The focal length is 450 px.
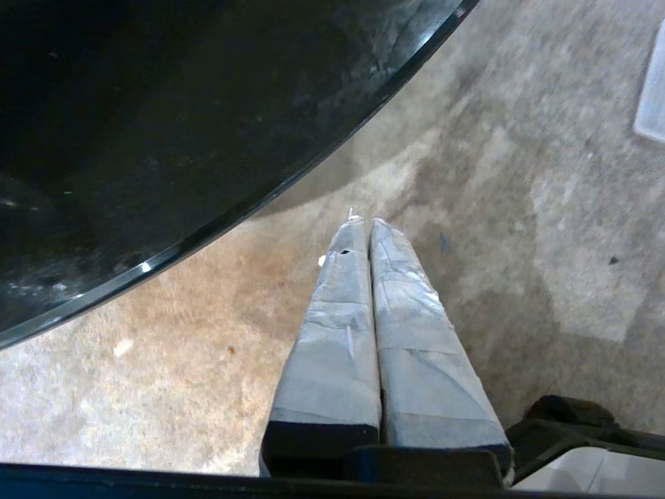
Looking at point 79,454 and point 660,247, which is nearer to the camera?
point 79,454

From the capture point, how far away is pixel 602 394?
632mm

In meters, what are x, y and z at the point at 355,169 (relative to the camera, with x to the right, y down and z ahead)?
(0.031, -0.113, 0.639)

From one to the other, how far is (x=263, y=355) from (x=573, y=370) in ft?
1.44

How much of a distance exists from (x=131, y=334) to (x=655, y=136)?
2.648 feet

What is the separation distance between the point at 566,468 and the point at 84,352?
0.58 m

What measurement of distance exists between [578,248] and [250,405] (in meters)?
0.52

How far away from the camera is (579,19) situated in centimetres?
67.5

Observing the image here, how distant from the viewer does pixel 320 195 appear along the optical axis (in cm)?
63.4

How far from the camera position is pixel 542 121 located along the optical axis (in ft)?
2.16

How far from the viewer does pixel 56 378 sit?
1.945 feet

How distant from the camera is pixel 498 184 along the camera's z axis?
2.129 feet

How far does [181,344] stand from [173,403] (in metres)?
0.08

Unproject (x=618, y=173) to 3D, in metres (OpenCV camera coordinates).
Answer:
(0.419, -0.111, 0.660)

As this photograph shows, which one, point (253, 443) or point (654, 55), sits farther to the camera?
point (654, 55)

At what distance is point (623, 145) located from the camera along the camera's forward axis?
664 millimetres

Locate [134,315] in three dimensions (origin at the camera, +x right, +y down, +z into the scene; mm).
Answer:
(-272, 91, 605)

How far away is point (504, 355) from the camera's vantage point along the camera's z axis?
0.63 metres

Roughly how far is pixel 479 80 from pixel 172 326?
1.843 ft

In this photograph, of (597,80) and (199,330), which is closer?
(199,330)

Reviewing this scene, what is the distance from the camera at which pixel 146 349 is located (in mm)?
601
